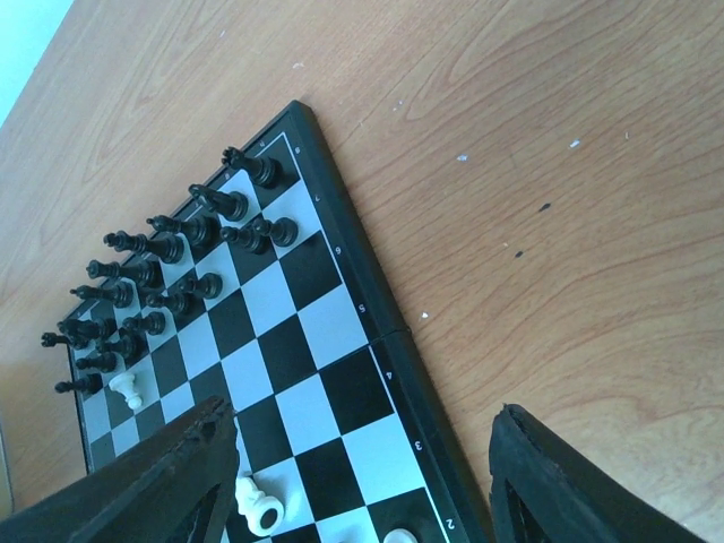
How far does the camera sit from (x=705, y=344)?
0.151 meters

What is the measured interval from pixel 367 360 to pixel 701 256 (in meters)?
0.136

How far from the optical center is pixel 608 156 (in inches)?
6.81

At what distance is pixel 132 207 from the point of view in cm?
35.4

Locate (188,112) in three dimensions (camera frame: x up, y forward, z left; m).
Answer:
(0.116, 0.326, 0.128)

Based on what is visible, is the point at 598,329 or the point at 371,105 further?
the point at 371,105

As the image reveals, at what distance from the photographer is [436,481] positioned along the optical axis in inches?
7.12

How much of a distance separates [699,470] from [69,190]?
1.628 feet

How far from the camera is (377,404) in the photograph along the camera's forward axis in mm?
199

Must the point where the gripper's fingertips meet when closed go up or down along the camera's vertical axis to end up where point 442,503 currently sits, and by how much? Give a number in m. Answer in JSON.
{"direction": "down", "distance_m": 0.063}

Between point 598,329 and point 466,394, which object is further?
point 466,394

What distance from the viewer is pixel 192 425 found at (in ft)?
0.246

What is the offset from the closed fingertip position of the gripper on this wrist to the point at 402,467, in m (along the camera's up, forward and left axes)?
(-0.053, 0.094, -0.016)

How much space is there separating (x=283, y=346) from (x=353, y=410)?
5.2cm

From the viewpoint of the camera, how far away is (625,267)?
16.6cm

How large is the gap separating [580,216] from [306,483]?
17.5 cm

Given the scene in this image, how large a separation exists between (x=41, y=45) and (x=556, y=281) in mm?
622

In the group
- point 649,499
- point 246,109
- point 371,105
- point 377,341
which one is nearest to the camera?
point 649,499

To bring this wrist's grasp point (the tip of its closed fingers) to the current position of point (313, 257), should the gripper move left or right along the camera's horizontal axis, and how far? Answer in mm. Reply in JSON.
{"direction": "left", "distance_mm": 26}

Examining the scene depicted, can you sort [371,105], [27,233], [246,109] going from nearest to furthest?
[371,105] → [246,109] → [27,233]

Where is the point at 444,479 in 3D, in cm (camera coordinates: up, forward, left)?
(-8.5, 17.9, -3.4)

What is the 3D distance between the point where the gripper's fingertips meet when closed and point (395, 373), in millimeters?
102

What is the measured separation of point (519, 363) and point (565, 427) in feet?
0.095

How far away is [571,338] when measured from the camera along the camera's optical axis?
174 mm

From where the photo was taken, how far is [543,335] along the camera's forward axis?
0.590 ft

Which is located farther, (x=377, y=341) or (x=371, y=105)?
(x=371, y=105)

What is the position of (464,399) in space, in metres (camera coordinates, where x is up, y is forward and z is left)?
(-0.057, 0.195, -0.045)
